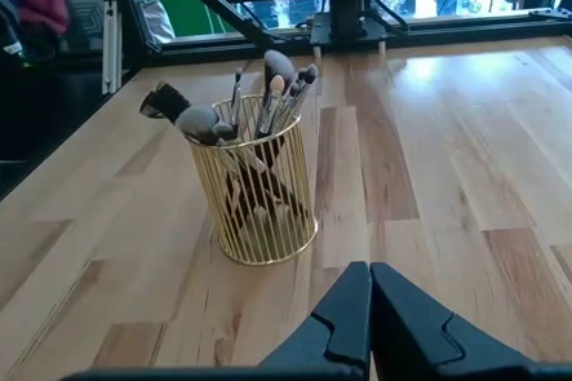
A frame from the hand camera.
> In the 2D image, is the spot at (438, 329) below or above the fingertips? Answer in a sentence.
The spot at (438, 329) appears below the fingertips in the 2D image.
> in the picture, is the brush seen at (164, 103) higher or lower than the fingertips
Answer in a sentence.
In the picture, the brush seen at (164, 103) appears higher than the fingertips.
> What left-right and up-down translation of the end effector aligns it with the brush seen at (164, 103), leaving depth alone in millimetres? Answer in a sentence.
The end effector points straight at the brush seen at (164, 103) after shifting 116 mm left and 25 mm up.
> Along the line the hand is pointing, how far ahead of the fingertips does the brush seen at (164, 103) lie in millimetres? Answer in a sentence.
Only counting the approach direction, the brush seen at (164, 103) is forward of the fingertip plane by 166 mm.
